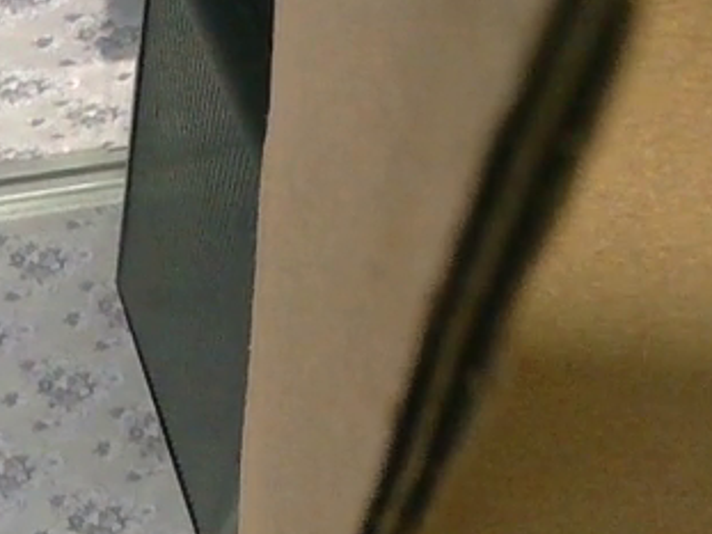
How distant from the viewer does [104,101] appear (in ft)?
2.33

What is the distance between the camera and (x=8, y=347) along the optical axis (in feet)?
2.39

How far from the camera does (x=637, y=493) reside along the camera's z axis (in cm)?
15.9

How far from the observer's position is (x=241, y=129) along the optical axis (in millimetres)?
317

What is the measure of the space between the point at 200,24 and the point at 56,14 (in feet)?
0.95

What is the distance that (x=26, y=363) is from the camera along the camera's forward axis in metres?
0.73

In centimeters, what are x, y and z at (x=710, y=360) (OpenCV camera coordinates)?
(5.7, 1.5, 15.1)

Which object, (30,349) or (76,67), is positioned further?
(30,349)

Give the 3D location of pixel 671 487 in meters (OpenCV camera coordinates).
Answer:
(0.054, 0.038, 0.160)

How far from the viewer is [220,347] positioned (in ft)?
1.30

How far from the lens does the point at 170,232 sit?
43.8 cm

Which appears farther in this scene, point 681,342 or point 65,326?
point 65,326

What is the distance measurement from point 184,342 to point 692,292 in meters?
0.34

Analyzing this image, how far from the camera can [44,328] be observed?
2.449 ft

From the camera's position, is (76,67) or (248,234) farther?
(76,67)

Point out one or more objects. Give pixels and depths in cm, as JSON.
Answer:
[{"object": "black case", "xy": [193, 267], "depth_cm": 41.1}]

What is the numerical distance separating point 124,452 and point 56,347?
10.8 centimetres

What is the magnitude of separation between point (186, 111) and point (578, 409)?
26.4cm
